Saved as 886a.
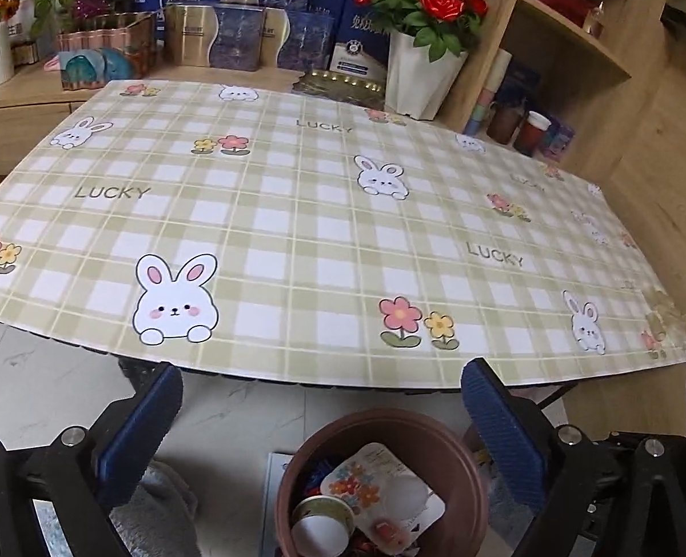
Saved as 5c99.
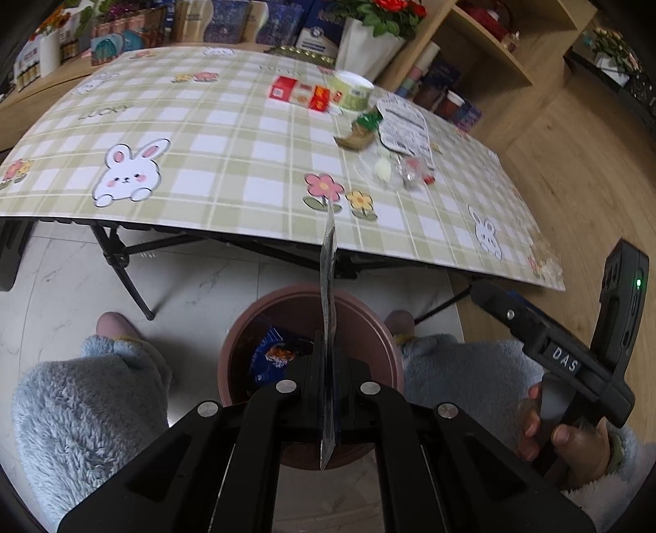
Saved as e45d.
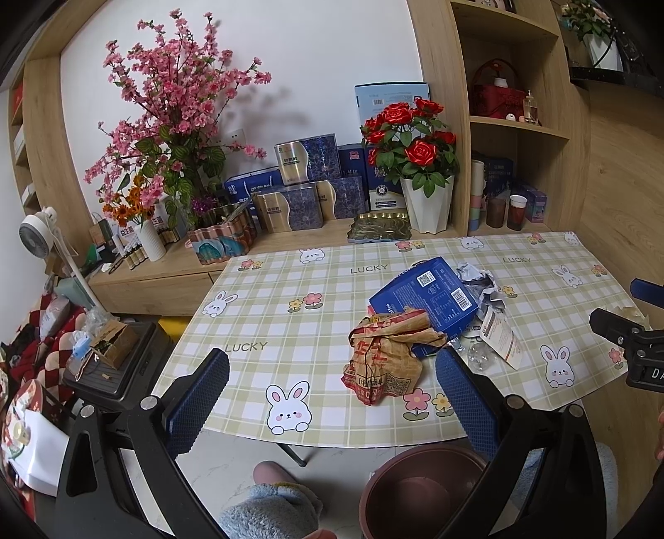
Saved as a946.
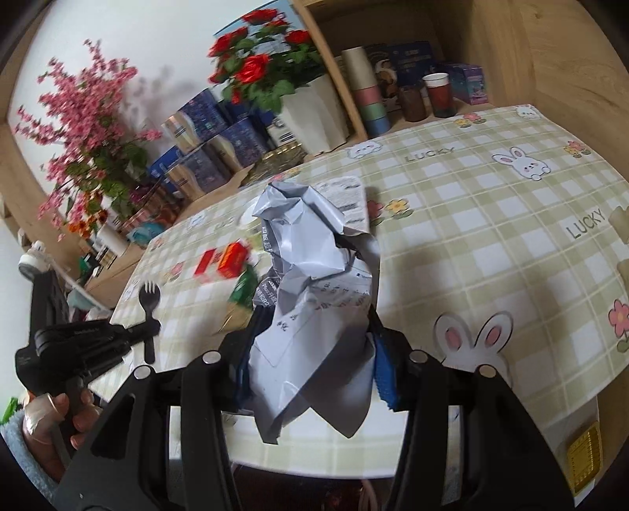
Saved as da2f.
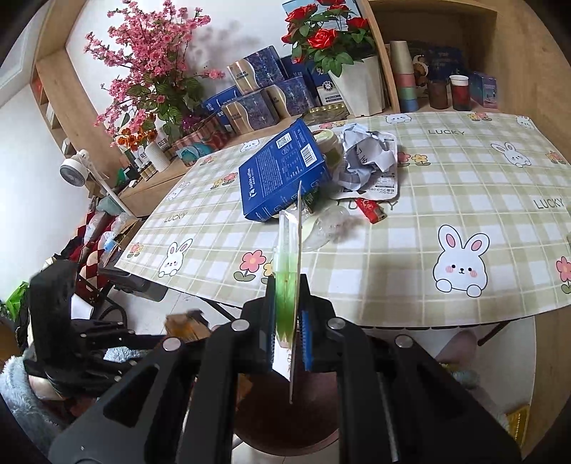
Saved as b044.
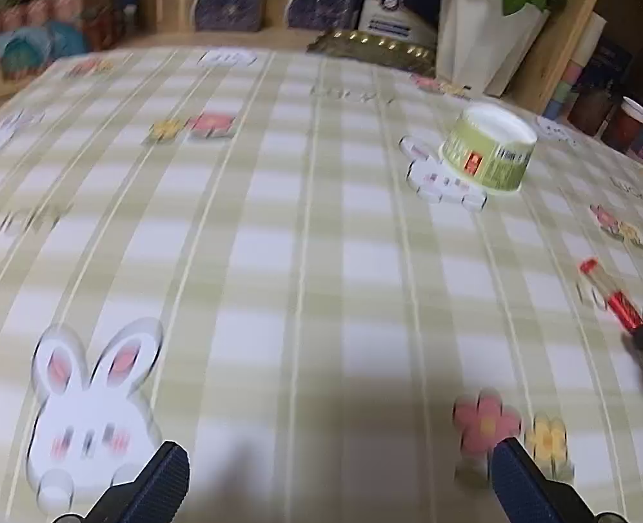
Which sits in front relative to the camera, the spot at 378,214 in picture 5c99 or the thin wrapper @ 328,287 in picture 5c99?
thin wrapper @ 328,287 in picture 5c99
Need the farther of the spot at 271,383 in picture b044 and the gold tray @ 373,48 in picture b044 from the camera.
gold tray @ 373,48 in picture b044
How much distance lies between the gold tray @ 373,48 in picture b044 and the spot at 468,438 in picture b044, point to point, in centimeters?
68.8
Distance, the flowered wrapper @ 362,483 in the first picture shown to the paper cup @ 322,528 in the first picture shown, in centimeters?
9.8
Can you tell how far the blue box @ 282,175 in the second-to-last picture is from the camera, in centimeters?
31.9
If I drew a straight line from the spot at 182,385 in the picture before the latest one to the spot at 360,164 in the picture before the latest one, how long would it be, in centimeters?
32.8
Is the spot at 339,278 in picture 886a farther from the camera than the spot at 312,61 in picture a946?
no
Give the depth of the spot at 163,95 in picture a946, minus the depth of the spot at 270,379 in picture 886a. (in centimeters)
45.8
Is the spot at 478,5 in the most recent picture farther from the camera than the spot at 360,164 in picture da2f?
yes
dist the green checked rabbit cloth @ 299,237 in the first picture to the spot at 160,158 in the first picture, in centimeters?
21.7
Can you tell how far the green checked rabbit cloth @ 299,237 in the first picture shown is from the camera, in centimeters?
35.1
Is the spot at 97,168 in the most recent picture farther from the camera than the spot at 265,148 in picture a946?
no
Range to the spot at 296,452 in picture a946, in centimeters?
15.5
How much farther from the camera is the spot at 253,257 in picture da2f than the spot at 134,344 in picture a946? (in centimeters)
13.1
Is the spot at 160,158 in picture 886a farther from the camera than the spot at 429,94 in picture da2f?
no
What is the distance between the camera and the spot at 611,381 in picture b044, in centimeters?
21.0
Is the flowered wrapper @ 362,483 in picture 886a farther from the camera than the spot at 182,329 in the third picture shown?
no
